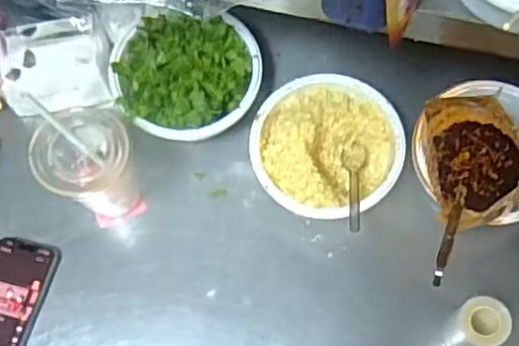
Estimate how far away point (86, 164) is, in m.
0.62
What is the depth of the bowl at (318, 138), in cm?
71.6
